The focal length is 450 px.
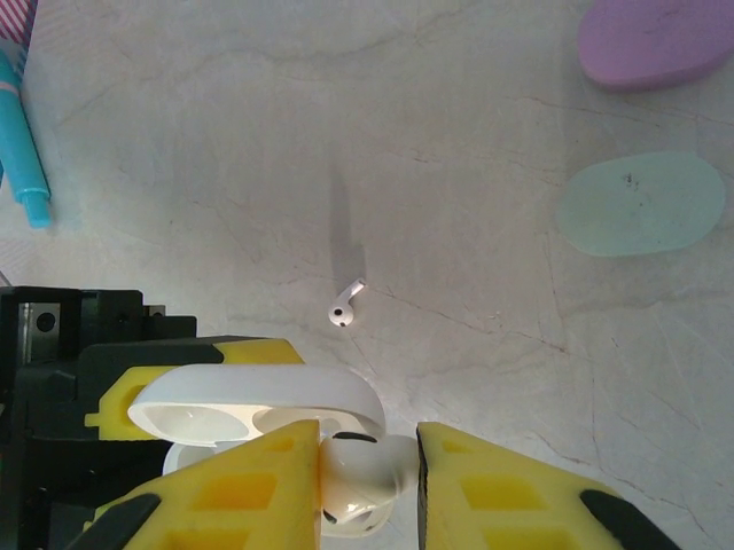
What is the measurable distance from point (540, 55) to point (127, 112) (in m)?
0.35

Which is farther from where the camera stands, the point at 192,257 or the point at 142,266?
the point at 142,266

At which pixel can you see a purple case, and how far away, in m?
(660, 40), 0.175 m

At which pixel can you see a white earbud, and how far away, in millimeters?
(353, 487), 78 millimeters

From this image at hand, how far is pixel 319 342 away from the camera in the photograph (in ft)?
0.98

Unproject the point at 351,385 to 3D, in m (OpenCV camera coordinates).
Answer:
(-0.002, 0.023, 0.095)

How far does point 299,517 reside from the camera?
0.06 m

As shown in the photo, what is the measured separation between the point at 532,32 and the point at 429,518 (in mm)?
234

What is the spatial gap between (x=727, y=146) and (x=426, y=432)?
0.19 metres

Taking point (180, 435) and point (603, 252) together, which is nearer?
point (180, 435)

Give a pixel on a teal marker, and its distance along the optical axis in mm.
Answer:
(23, 149), 475 mm

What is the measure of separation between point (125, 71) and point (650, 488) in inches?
19.34

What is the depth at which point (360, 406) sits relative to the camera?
9.2cm

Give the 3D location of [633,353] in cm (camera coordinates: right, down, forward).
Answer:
(12.4, 3.5, 20.4)

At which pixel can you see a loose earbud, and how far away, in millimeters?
(344, 307), 269 millimeters

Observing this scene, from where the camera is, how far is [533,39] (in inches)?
8.80

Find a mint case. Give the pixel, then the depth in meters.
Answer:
(640, 205), 0.179 meters

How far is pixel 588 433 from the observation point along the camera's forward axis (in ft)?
0.70

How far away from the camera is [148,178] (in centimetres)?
39.1

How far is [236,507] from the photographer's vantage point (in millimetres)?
72

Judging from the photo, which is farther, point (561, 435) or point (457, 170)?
point (457, 170)

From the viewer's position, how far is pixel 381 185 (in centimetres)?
27.1
